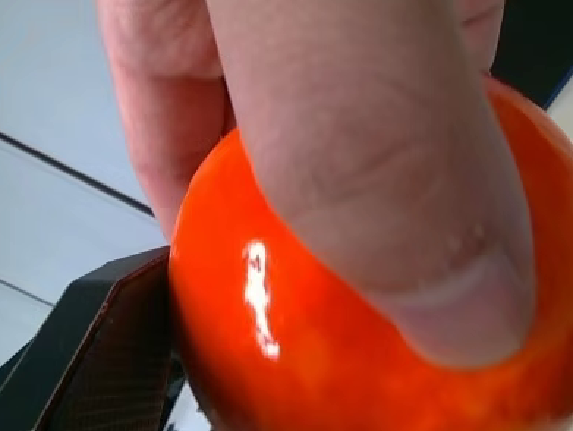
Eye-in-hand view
Need depth of the spot at pixel (343, 349) from the camera. (in inches) No need to be exact.
3
Need depth of the fruit near (386, 349) from the camera. (in inches) No need to be exact.
3
Need depth of the spot at pixel (359, 359) from the camera. (in inches) No need to be exact.
3
Need depth of the spot at pixel (374, 323) from the camera. (in inches) No need to be exact.
3
Need depth of the spot at pixel (216, 365) from the camera. (in inches) No need to be exact.
3
